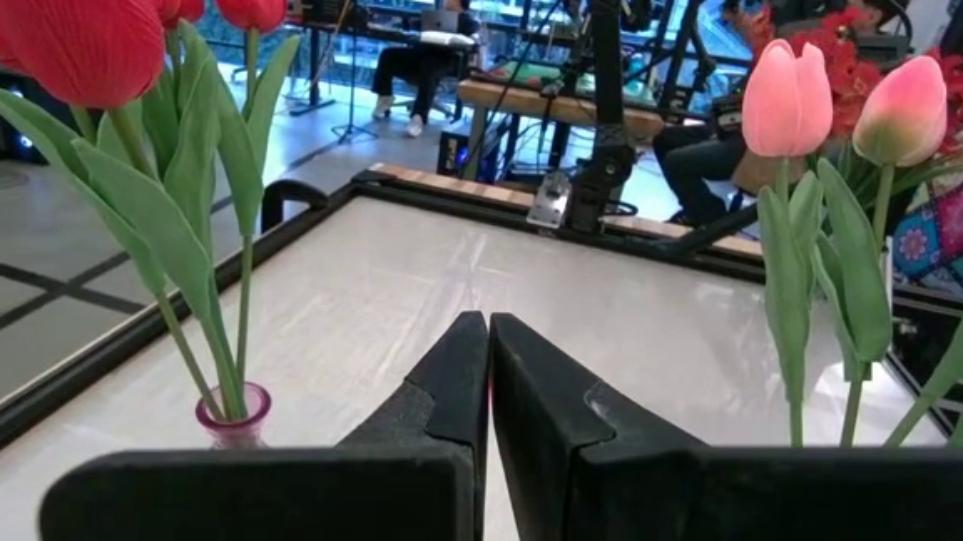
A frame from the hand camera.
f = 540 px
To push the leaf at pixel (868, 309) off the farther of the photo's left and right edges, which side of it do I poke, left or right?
right
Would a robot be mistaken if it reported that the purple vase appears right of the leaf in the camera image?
yes
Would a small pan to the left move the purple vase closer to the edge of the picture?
no
